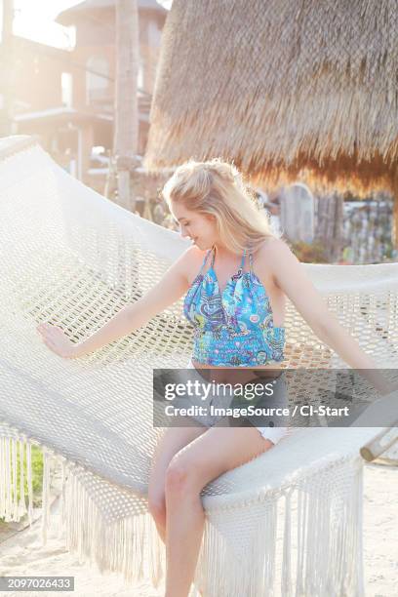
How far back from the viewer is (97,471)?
1.44 m

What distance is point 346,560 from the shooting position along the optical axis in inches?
53.2

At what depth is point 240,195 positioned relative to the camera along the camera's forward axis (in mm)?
1602

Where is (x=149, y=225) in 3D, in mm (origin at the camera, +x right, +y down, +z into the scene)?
(-146, -215, 2150)

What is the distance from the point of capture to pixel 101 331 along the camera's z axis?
5.74 ft

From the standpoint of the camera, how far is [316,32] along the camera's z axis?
3.38m

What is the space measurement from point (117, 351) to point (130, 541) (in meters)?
0.55

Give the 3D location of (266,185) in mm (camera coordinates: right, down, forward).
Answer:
(391, -650, 4191)

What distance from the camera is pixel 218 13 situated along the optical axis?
3.66 metres

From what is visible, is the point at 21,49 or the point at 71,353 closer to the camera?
the point at 71,353

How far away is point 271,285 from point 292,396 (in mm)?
407

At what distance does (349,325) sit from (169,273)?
59 cm

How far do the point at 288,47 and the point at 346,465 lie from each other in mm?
2576

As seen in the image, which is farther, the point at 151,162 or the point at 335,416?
the point at 151,162

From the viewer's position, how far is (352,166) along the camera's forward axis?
14.5 ft

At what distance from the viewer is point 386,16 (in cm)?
328

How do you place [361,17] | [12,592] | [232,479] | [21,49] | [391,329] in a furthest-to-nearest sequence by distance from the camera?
[21,49], [361,17], [391,329], [12,592], [232,479]

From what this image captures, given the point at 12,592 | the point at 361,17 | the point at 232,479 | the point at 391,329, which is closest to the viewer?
the point at 232,479

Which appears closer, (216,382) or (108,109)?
(216,382)

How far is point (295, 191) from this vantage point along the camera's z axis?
9305 millimetres

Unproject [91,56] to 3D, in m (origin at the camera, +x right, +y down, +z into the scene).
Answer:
(-2.45, -5.50, 16.48)

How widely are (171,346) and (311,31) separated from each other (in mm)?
2052

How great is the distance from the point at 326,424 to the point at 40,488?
1.22 metres
